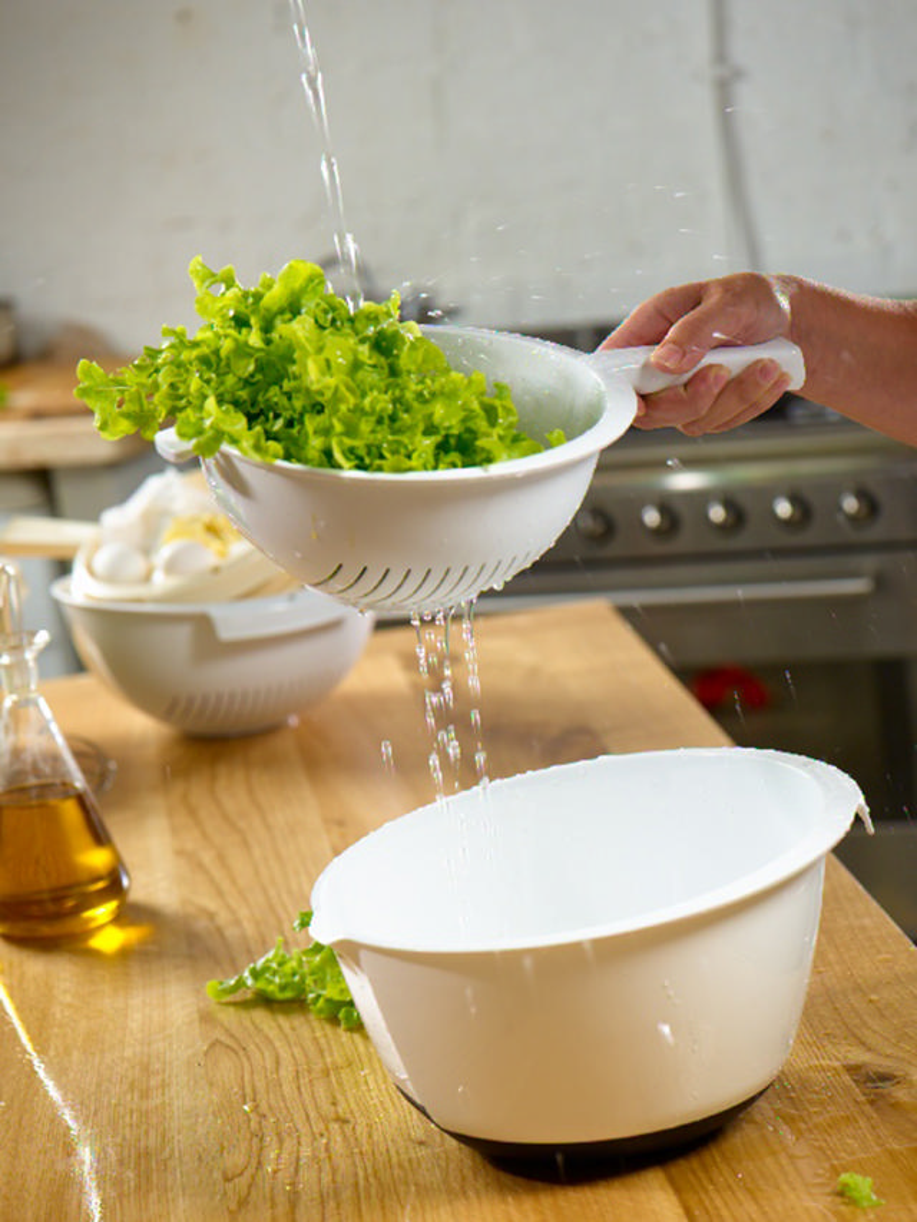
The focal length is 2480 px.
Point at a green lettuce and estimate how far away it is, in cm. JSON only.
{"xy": [307, 383], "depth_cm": 127.4}
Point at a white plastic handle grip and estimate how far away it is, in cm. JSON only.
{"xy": [714, 357], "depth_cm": 142.0}
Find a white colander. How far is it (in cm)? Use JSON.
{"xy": [449, 504], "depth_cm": 128.0}
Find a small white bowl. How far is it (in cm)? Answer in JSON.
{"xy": [591, 946], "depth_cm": 115.0}
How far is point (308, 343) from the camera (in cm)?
127.6
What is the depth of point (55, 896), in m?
1.566
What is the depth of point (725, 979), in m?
1.184
